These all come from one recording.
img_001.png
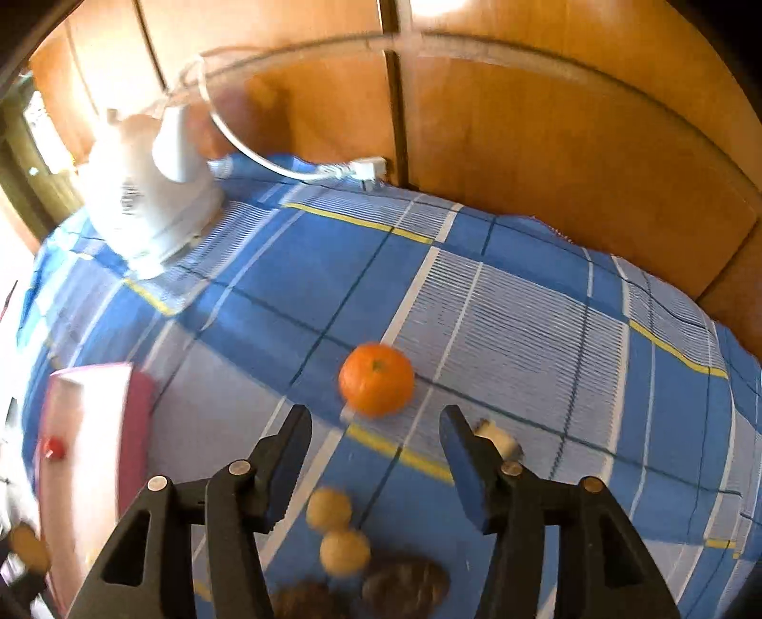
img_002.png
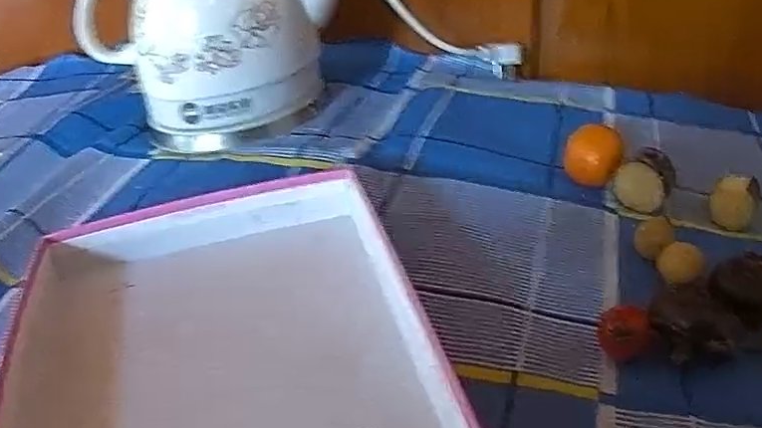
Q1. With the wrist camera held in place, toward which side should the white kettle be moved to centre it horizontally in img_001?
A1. Right

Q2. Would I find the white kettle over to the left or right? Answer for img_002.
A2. Left

